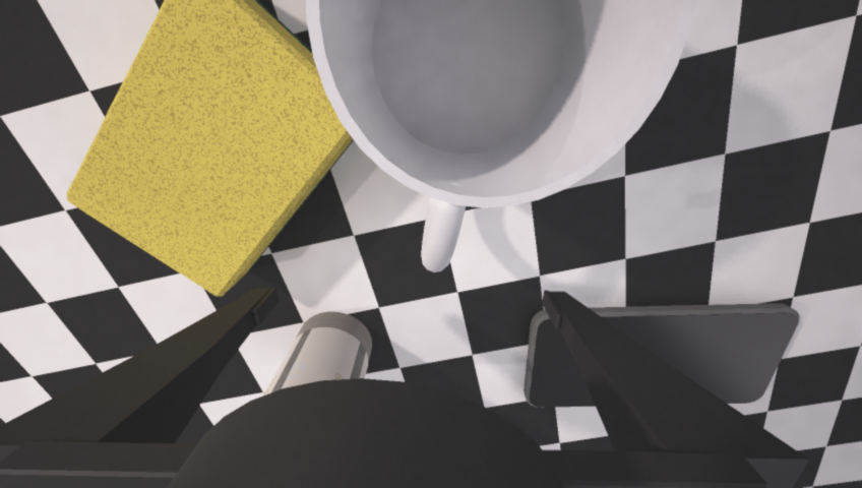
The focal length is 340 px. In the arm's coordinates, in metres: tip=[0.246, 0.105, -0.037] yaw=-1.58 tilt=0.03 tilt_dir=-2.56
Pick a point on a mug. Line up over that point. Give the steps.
Mug: pixel (493, 92)
Going straight down, the gripper lands at: (416, 235)
Gap right in the image ≈ 0.036 m
Gap up in the image ≈ 0.071 m
Image right, in the arm's axes = (cos(yaw), sin(yaw)) = (cos(-1.58), sin(-1.58)) = (-0.009, -1.000)
Image up, in the arm's axes = (-sin(yaw), cos(yaw)) = (1.000, -0.009)
Move = gap right * image right + gap up * image up = 0.036 * (-0.009, -1.000) + 0.071 * (1.000, -0.009) = (0.071, -0.037) m
Goal = tip + move = (0.246, 0.105) + (0.071, -0.037) = (0.317, 0.068) m
Length of the move = sqrt(0.071^2 + (-0.037)^2) = 0.080 m
Lined up to begin with (within 0.02 m)? 0.080 >= 0.02, so no
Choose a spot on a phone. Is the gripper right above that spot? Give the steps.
Phone: pixel (681, 338)
Going straight down, the gripper lands at: (416, 235)
Gap right in the image ≈ 0.156 m
Gap up in the image ≈ -0.062 m
Image right, in the arm's axes = (cos(yaw), sin(yaw)) = (cos(-1.58), sin(-1.58)) = (-0.009, -1.000)
Image up, in the arm's axes = (-sin(yaw), cos(yaw)) = (1.000, -0.009)
Move = gap right * image right + gap up * image up = 0.156 * (-0.009, -1.000) + (-0.062) * (1.000, -0.009) = (-0.063, -0.155) m
Goal = tip + move = (0.246, 0.105) + (-0.063, -0.155) = (0.183, -0.050) m
Length of the move = sqrt((-0.063)^2 + (-0.155)^2) = 0.167 m
Lined up (within 0.02 m)? 0.167 >= 0.02, so no
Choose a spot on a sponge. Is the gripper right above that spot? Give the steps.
Sponge: pixel (211, 140)
Going straight down, the gripper lands at: (416, 235)
Gap right in the image ≈ -0.078 m
Gap up in the image ≈ 0.053 m
Image right, in the arm's axes = (cos(yaw), sin(yaw)) = (cos(-1.58), sin(-1.58)) = (-0.009, -1.000)
Image up, in the arm's axes = (-sin(yaw), cos(yaw)) = (1.000, -0.009)
Move = gap right * image right + gap up * image up = -0.078 * (-0.009, -1.000) + 0.053 * (1.000, -0.009) = (0.054, 0.078) m
Goal = tip + move = (0.246, 0.105) + (0.054, 0.078) = (0.300, 0.183) m
Length of the move = sqrt(0.054^2 + 0.078^2) = 0.095 m
Lined up (within 0.02 m)? 0.095 >= 0.02, so no
